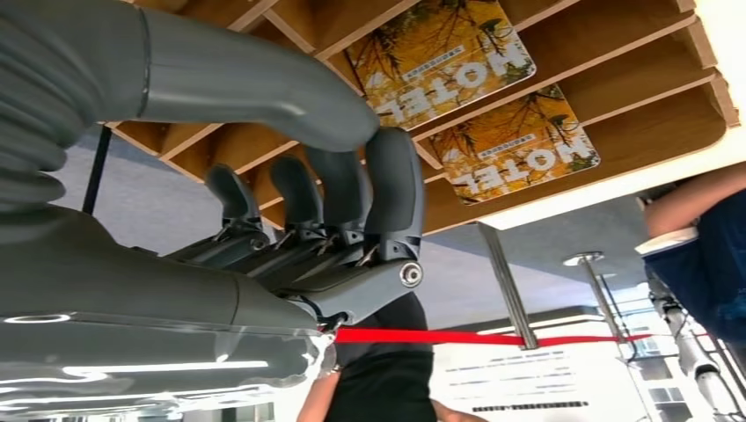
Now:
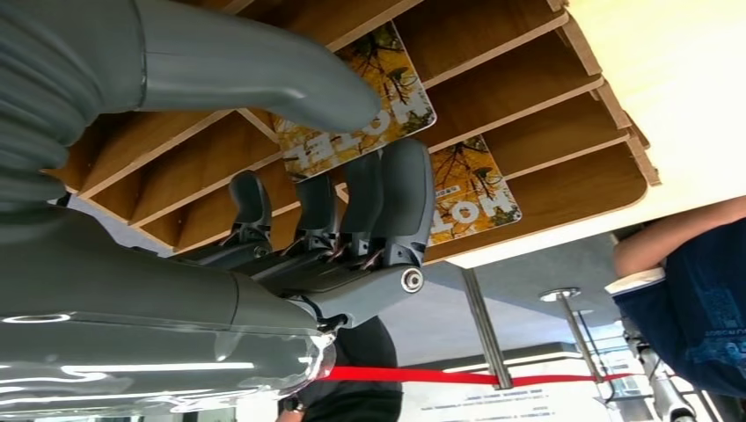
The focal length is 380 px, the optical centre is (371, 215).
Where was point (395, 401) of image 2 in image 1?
[426, 361]
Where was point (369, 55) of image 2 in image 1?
[458, 7]
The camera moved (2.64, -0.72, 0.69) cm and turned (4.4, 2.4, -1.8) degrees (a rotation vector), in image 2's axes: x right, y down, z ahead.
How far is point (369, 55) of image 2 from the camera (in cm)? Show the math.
In image 1: (458, 7)
Lens distortion: small
Corrected for the turn = (458, 7) rotated by (-4.4, -2.4, 1.8) degrees = (444, 47)
Disparity in x = 444 - 369 = 75 px
Pixels from centre = 444 - 371 = 73 px
Depth = (focal length * move right - pixels from centre * move ahead) / disparity = (380 * 2.64 - 73 * 0.69) / 75 = (1003.2 - 50.37) / 75 = 952.83 / 75 = 12.7 cm
